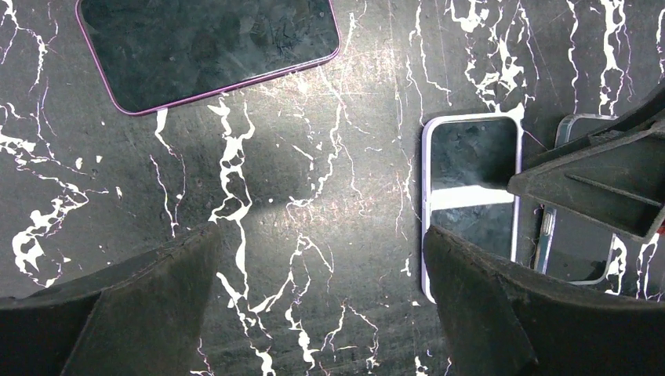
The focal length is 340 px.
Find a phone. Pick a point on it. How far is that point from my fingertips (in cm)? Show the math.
Where the fingertips would meet: pixel (320, 231), depth ≈ 14.9 cm
Phone: pixel (179, 50), depth ≈ 20.5 cm
Forward = object depth - fingertip depth = 20.5 - 14.9 = 5.6 cm
Right of the fingertips ≈ -8.7 cm
Down from the fingertips ≈ -10.3 cm
Total distance = √(forward² + right² + down²) = √(5.6² + (-8.7)² + (-10.3)²) = 14.6 cm
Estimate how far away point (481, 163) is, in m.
0.270
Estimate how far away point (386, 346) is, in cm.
28.8
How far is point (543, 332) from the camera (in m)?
0.068
